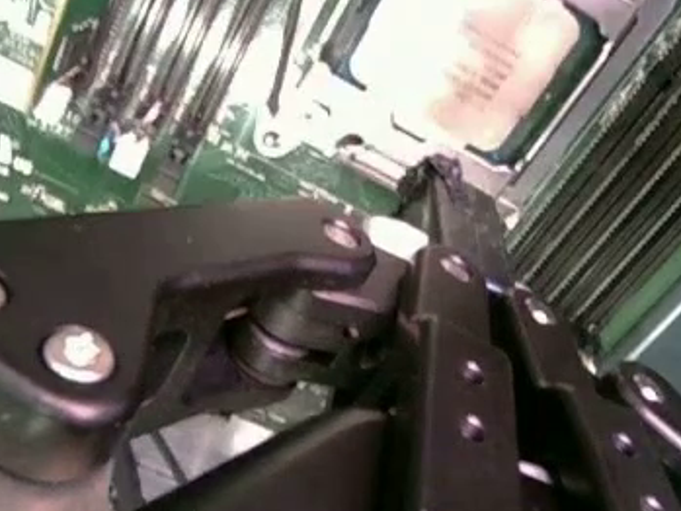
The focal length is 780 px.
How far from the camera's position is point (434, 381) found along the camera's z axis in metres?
0.090

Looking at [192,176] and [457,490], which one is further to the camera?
[192,176]

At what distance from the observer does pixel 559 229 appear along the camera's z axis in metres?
0.210

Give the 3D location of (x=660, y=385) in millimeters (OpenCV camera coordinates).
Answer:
(52, 21, 123)

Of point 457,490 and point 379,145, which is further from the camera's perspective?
point 379,145

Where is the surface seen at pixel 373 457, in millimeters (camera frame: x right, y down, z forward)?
(4, 22, 85)

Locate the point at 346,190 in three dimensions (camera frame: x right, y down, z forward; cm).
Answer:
(0.2, -1.8, 21.2)

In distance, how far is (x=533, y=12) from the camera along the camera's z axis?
175mm

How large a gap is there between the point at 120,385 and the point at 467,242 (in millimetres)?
82

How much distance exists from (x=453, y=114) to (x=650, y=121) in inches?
1.99

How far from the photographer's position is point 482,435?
0.277 feet

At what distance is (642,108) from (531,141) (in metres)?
0.029

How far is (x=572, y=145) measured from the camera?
197 mm

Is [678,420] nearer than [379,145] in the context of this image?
Yes

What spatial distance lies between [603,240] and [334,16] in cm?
9.4

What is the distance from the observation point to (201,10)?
0.186m

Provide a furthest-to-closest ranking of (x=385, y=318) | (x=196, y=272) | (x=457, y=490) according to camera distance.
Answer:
1. (x=385, y=318)
2. (x=196, y=272)
3. (x=457, y=490)

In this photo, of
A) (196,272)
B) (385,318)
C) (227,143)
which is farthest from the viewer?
(227,143)

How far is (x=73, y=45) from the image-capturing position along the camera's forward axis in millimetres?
176

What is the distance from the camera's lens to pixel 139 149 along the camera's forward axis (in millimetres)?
193

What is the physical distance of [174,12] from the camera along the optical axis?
0.187 m

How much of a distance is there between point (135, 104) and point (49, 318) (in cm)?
13.1

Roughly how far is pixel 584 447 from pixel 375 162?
4.73 inches
